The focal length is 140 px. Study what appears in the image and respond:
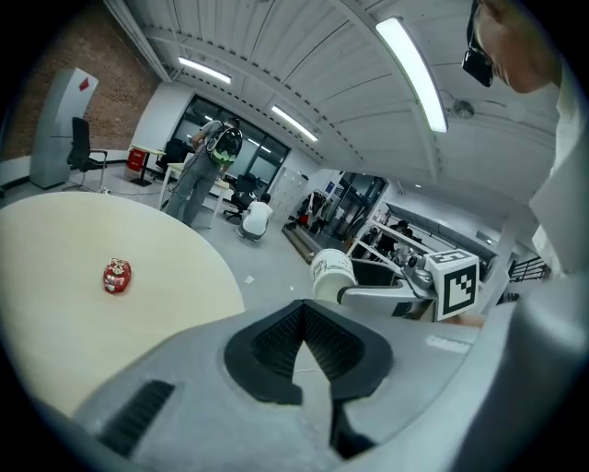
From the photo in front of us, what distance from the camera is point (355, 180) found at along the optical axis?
5935mm

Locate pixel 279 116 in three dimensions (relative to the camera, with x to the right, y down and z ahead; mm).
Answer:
(-518, -3174, 3077)

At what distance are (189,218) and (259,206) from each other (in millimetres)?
1203

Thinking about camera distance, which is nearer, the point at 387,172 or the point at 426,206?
the point at 387,172

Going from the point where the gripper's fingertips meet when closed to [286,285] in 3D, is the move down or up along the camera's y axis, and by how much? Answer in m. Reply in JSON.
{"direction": "down", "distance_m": 0.659}

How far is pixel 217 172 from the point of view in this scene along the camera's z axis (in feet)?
4.732

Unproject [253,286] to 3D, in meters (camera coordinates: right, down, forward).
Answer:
(-0.521, 0.601, 1.516)

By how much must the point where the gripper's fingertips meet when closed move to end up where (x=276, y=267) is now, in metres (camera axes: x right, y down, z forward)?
(-0.360, 0.481, 2.067)

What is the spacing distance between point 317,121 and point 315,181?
2657 millimetres

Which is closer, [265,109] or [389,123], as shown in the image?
[389,123]

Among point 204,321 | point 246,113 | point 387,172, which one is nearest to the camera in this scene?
point 204,321

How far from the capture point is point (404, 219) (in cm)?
218.9

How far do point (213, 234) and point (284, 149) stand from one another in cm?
377.0

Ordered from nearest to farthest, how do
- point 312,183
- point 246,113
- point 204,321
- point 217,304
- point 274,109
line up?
point 204,321 → point 217,304 → point 274,109 → point 246,113 → point 312,183

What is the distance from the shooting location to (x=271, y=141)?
402.8cm

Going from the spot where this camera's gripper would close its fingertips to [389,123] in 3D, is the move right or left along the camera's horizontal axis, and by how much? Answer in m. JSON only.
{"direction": "right", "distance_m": 1.408}

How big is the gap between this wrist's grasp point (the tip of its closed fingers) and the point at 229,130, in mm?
1706

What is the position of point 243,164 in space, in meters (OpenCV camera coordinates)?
(-1.755, -2.227, 3.997)

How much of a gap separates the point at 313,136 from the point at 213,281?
3251 millimetres

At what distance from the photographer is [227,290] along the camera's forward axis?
39.2 cm

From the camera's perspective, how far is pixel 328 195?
5.374 metres

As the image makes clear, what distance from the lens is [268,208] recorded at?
253.6 centimetres

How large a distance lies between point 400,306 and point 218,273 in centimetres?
50.4

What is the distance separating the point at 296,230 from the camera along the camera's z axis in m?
4.558

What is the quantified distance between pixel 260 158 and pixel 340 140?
262.0 cm

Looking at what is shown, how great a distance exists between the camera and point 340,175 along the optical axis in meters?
5.273
